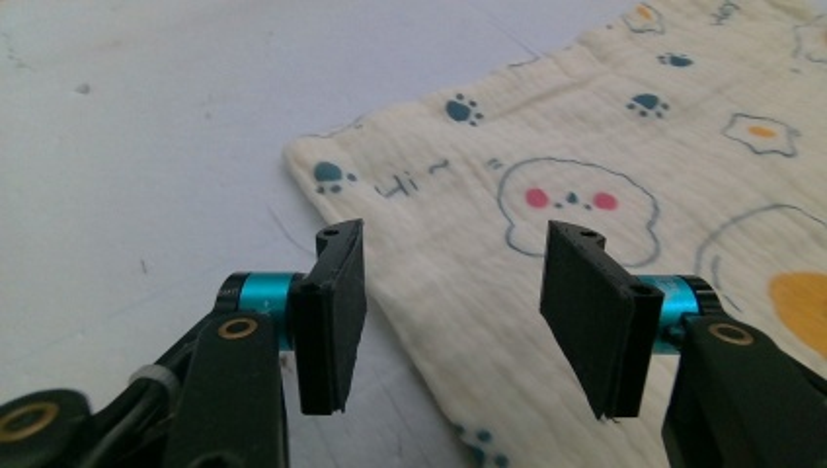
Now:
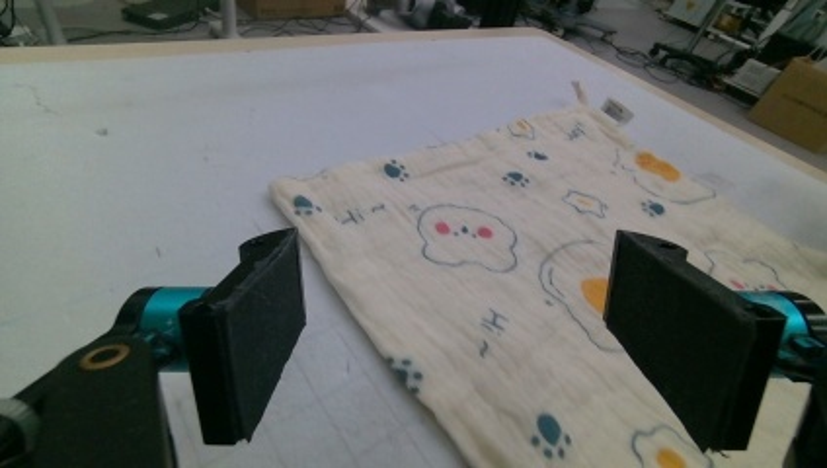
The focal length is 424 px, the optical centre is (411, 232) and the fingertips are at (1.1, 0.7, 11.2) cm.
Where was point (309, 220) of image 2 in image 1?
[337, 200]
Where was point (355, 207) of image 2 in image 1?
[405, 169]
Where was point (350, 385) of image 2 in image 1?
out of view
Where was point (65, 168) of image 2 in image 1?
[38, 147]
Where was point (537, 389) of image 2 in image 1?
out of view
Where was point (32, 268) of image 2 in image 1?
out of view
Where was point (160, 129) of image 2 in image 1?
[153, 78]
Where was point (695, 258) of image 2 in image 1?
out of view
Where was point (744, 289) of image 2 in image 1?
out of view
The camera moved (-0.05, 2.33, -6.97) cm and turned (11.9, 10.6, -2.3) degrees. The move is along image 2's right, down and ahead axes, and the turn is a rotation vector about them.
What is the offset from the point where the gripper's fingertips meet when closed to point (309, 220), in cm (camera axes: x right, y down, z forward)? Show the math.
Match in image 1: (337, 200)
Lens distortion: small
Without the rotation = (337, 200) rotated by (-11.9, -10.6, 2.3) degrees = (251, 285)
Shift in y = 285 - 220 = 65 px
Pixels from centre = 285 - 232 = 53 px
Depth = (focal length * move down - pixels from centre * move ahead) / shift = (424 * 2.33 - 53 * (-6.97)) / 65 = (987.92 - (-369.41)) / 65 = 1357.33 / 65 = 20.9 cm
Right of the camera = (x - centre x) * depth / focal length = (309 - 411) * 20.9 / 424 = -5.0 cm
Down from the camera = (y - centre y) * depth / focal length = (220 - 232) * 20.9 / 424 = -0.6 cm
From the fingertips = (right, down, depth) - fingertips = (-5.0, -0.6, 20.9) - (1.1, 0.7, 11.2) = (-6.1, -1.3, 9.7) cm
Between the fingers? no
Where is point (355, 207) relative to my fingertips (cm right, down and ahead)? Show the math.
Match in image 1: (405, 169)
Lens distortion: small
Without the rotation = (405, 169) rotated by (-11.9, -10.6, 2.3) degrees = (326, 256)
Shift in y = 256 - 207 = 49 px
Pixels from centre = 256 - 232 = 24 px
Depth = (focal length * move down - pixels from centre * move ahead) / shift = (424 * 2.33 - 24 * (-6.97)) / 49 = (987.92 - (-167.28)) / 49 = 1155.2 / 49 = 23.6 cm
Right of the camera = (x - centre x) * depth / focal length = (355 - 411) * 23.6 / 424 = -3.1 cm
Down from the camera = (y - centre y) * depth / focal length = (207 - 232) * 23.6 / 424 = -1.4 cm
From the fingertips = (right, down, depth) - fingertips = (-3.1, -1.4, 23.6) - (1.1, 0.7, 11.2) = (-4.2, -2.1, 12.4) cm
Between the fingers? no
